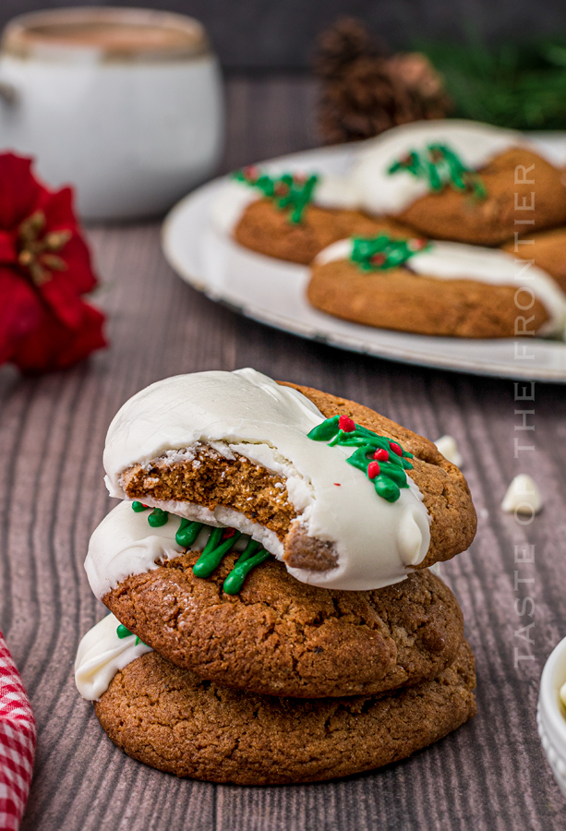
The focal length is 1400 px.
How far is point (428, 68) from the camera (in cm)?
55.2
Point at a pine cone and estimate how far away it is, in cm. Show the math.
Pixel: (371, 86)
Edge pixels: (315, 68), (449, 108)
Apparent span = sqrt((449 - 315)^2 + (108 - 68)^2) = 140 px
Physical span: about 5.5 cm
Depth = focal length * physical span / apparent span = 1400 * 5.5 / 140 = 55.0 cm
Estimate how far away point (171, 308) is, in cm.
41.4
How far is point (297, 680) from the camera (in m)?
0.215
